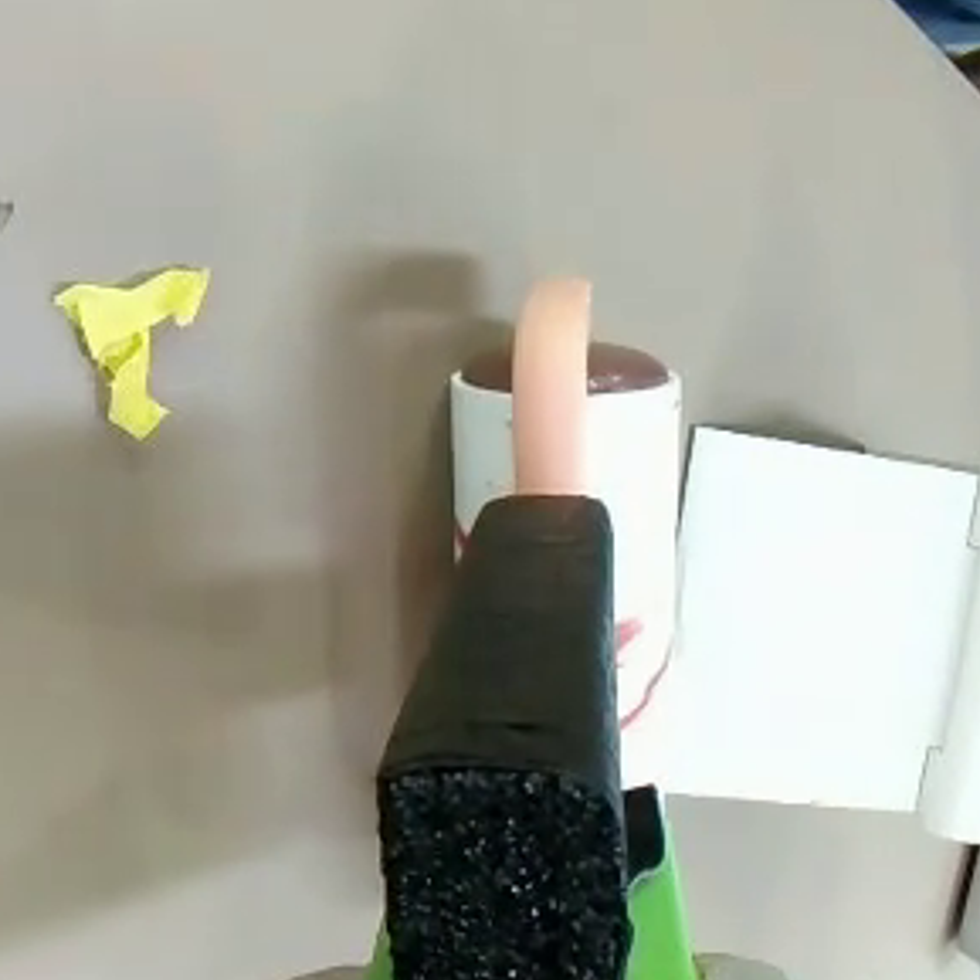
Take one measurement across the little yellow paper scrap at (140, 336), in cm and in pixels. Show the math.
Physical span ≈ 2.4 cm
Edge pixels: (131, 283), (156, 430)
Span in the image = sqrt((156 - 131)^2 + (430 - 283)^2) = 149 px
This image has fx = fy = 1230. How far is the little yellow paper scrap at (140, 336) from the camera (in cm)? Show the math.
Distance = focal length * physical span / span in the image = 1230 * 2.4 / 149 = 19.8 cm
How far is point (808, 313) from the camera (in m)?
0.378
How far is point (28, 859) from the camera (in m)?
0.192
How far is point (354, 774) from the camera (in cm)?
25.1
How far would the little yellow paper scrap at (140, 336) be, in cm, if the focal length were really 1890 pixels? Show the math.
Distance = focal length * physical span / span in the image = 1890 * 2.4 / 149 = 30.4 cm
